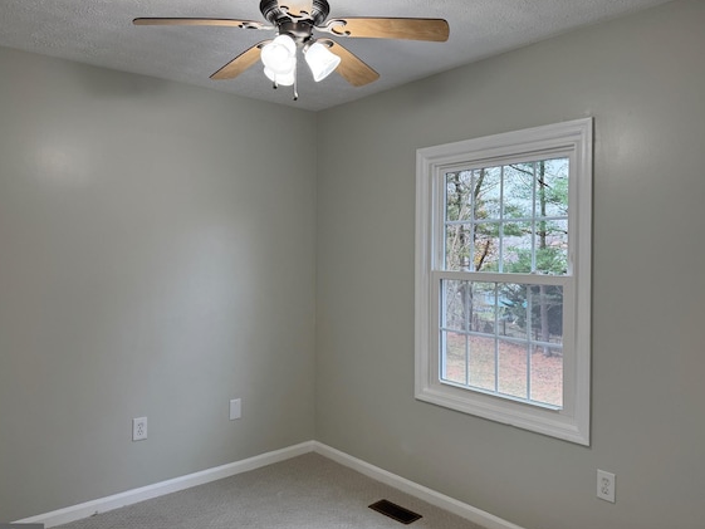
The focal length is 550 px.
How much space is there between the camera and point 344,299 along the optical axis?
12.2 ft

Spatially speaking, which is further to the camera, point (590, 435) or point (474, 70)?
point (474, 70)

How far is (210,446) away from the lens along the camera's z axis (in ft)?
11.3

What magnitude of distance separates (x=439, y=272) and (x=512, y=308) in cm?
49

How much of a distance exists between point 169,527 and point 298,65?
2519 mm

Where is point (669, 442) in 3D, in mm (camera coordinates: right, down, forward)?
(1267, 713, 2220)

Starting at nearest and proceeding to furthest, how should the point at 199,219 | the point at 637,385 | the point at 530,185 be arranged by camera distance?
the point at 637,385 < the point at 530,185 < the point at 199,219

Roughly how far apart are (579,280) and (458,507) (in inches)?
55.6

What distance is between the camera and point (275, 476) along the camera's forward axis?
3488 mm

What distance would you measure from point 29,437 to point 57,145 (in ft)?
4.94

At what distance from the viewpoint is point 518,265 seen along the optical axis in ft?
9.18

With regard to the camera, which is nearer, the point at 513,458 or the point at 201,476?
the point at 513,458

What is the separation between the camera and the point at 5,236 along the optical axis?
2.70 m

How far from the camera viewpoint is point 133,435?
10.3ft

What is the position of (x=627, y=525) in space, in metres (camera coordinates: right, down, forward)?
(1.16, 1.10, 2.34)

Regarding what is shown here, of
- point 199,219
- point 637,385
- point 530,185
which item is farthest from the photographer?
point 199,219

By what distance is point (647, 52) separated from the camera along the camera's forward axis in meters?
2.27

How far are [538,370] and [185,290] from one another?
80.8 inches

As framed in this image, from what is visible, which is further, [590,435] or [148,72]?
[148,72]

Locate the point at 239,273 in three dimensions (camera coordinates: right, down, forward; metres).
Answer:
(-0.74, 0.06, 3.57)

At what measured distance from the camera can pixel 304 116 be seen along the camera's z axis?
388 centimetres

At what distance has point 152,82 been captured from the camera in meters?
3.16

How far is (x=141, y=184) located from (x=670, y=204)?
2.67 meters
